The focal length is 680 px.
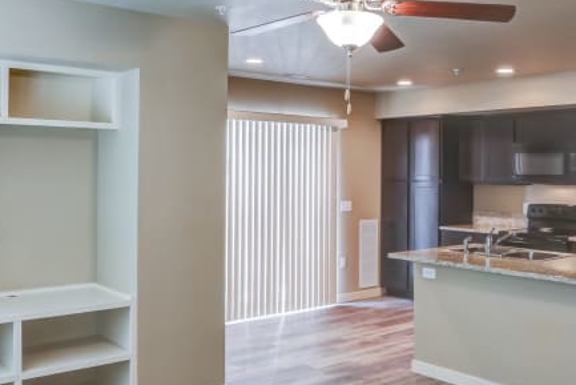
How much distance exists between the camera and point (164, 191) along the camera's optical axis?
13.6 ft

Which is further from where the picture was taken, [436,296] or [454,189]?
[454,189]

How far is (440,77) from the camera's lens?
658 cm

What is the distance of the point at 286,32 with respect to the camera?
4.64m

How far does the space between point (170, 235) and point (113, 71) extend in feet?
3.42

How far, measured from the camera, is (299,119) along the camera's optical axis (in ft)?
23.5

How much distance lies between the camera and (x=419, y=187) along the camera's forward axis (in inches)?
301

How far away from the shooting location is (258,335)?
247 inches

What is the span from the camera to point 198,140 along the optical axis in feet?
14.1

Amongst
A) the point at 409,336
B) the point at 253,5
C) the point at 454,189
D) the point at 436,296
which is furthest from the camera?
the point at 454,189

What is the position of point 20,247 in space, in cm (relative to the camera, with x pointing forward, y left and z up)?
(413, 158, -32)

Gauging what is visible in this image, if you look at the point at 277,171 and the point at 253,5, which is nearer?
the point at 253,5

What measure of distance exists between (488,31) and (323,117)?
3107mm

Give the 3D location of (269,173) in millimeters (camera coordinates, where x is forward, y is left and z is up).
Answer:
(7010, 180, 192)

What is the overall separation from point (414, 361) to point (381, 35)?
2880mm

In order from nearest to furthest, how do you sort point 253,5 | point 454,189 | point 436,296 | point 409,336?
point 253,5
point 436,296
point 409,336
point 454,189

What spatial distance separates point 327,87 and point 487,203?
2.24m

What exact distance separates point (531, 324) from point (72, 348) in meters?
2.85

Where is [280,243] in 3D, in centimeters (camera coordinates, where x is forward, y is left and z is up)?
(714, 7, -53)

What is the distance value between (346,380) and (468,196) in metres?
3.52

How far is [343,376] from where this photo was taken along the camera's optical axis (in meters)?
4.95

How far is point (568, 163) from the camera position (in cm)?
635

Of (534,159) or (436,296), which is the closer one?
(436,296)
